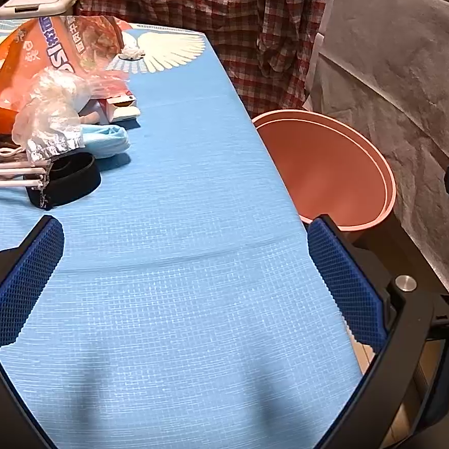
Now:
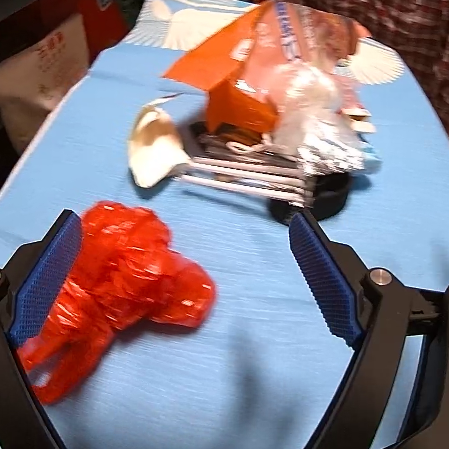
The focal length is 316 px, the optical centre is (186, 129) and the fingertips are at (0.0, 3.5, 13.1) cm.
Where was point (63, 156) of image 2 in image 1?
out of view
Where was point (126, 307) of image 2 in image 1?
out of view
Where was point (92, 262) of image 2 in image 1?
out of view
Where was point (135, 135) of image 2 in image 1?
out of view
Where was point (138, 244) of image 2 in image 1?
out of view
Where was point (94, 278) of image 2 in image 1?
out of view
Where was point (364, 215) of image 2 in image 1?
[121, 189]
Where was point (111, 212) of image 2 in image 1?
out of view
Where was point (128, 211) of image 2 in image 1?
out of view
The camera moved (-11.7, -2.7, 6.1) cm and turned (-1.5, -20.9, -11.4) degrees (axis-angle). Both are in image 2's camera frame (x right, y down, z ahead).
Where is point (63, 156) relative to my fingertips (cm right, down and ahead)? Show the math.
In image 1: out of view, so can't triangulate
Estimated depth ≈ 27.8 cm
Right of the camera ≈ -11.5 cm
Down from the camera ≈ 2.6 cm
Offset = (right, down, depth) − fingertips = (-11.5, 2.6, 27.8) − (0.0, 3.5, 13.1) = (-11.5, -0.9, 14.7) cm
Between the fingers? no
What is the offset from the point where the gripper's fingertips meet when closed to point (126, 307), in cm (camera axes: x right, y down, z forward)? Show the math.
In image 1: out of view, so can't triangulate
Estimated depth ≈ 14.8 cm
Right of the camera ≈ -3.2 cm
Down from the camera ≈ 9.6 cm
Offset = (right, down, depth) − fingertips = (-3.2, 9.6, 14.8) − (0.0, 3.5, 13.1) = (-3.2, 6.1, 1.7) cm
Between the fingers? no
